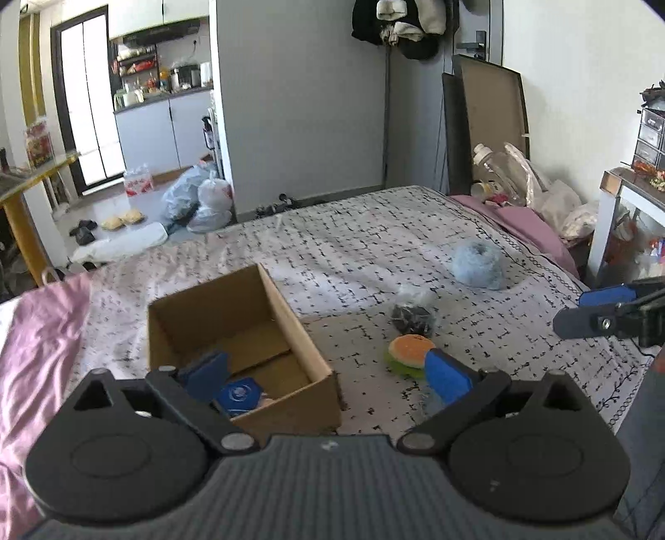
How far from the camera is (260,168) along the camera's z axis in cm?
156.4

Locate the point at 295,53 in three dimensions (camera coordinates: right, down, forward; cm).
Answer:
(-16.9, -112.4, 124.8)

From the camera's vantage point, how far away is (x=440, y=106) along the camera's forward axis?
126.8 centimetres

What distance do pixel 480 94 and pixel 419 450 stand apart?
1.077m

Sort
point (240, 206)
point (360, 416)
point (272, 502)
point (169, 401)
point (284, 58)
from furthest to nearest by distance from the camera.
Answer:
point (240, 206), point (284, 58), point (360, 416), point (169, 401), point (272, 502)

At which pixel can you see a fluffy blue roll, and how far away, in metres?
(477, 266), 0.468 metres

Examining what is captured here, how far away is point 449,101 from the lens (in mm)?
772

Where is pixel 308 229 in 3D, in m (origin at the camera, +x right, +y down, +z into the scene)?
(-0.045, -0.106, 0.668)

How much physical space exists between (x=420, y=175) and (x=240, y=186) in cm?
97.7

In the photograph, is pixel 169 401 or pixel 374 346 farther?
pixel 374 346

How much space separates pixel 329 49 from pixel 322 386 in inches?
65.12

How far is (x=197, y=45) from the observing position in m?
2.118

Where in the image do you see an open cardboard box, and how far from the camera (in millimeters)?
(233, 332), 414 millimeters

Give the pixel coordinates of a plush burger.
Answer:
(410,353)

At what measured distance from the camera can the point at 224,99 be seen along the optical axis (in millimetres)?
1263

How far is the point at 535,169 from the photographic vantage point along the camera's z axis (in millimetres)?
762

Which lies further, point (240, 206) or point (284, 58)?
point (240, 206)

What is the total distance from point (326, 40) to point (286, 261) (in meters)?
1.372

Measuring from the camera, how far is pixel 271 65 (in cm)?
124.5

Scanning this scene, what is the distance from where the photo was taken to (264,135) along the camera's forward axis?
1462 millimetres

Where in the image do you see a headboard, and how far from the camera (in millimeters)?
[491,121], 837 millimeters

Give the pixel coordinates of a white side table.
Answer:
(600, 232)
